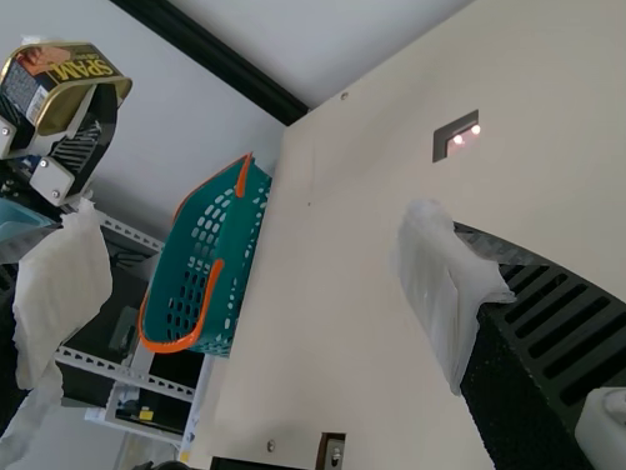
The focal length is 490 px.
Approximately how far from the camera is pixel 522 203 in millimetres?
475

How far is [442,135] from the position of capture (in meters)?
0.60

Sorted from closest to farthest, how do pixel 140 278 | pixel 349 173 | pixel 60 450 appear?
pixel 349 173 < pixel 140 278 < pixel 60 450

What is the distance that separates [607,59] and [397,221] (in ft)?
0.85

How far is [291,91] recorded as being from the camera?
94.4cm

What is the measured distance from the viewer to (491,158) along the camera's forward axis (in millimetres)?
529

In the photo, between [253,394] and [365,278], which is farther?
[253,394]

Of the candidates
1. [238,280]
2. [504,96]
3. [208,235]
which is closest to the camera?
[504,96]

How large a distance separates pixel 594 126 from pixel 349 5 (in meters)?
0.45

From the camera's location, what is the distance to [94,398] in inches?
49.93

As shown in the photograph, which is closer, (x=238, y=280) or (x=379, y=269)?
(x=379, y=269)

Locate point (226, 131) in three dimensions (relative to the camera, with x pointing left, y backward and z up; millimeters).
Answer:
(194, -1091, 231)

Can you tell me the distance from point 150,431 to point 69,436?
108.4 centimetres

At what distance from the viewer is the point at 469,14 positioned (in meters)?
0.67

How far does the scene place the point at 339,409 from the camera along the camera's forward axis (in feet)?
1.77

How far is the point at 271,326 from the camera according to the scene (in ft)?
2.33

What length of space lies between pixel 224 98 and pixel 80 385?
0.84 m

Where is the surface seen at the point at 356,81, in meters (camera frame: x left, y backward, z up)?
(-0.072, -0.825, 0.255)

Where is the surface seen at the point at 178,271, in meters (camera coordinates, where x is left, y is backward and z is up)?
(0.285, -1.018, -0.078)

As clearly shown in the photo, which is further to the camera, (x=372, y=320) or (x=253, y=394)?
(x=253, y=394)

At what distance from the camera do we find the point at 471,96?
59.4cm

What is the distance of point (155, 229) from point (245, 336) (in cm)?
93.7

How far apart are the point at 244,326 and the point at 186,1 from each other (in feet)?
1.78
